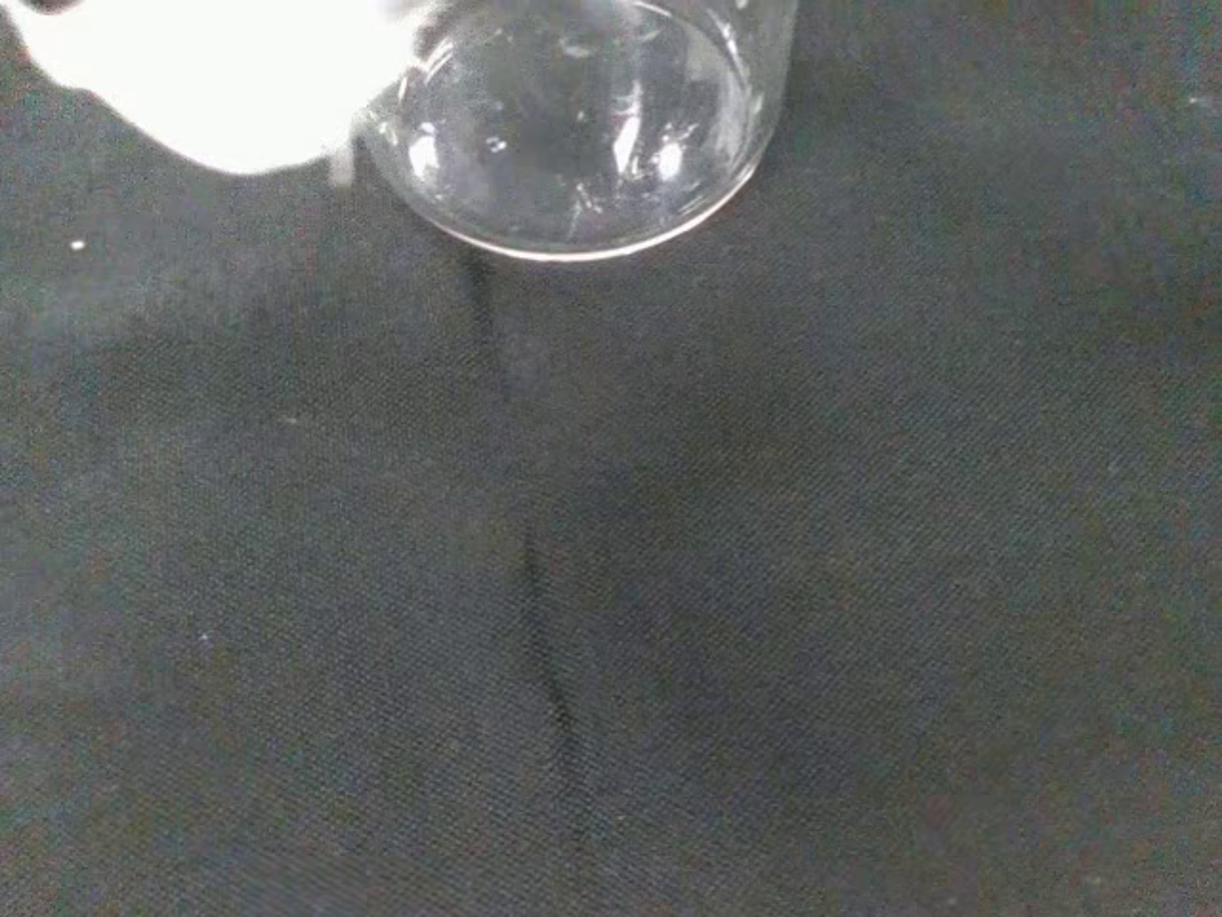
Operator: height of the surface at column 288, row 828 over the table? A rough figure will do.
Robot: 0cm
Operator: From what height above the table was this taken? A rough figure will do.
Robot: 15cm
